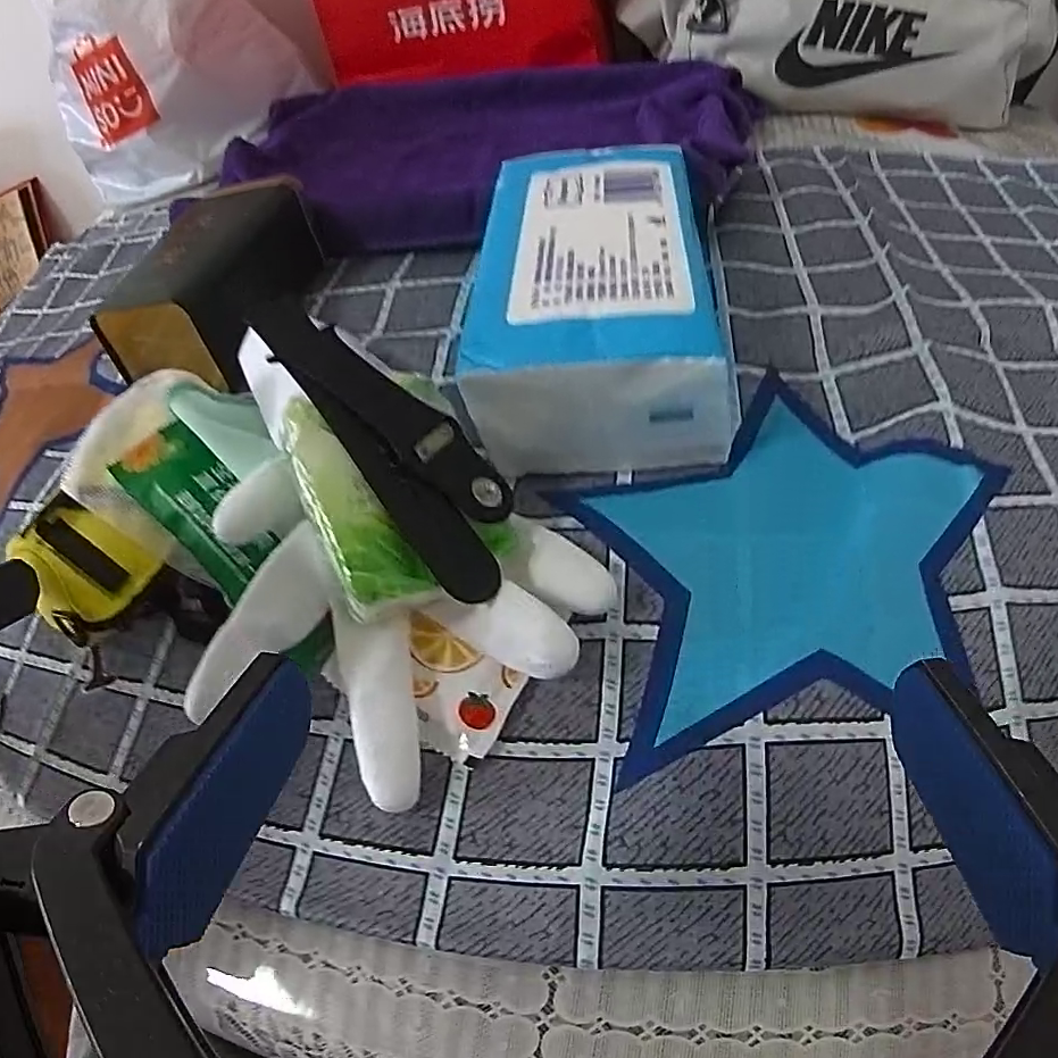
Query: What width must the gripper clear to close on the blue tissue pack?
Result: Just about 8.8 cm.
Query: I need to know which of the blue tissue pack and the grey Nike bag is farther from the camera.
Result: My answer is the grey Nike bag.
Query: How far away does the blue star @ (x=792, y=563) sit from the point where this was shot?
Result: Depth: 22.2 cm.
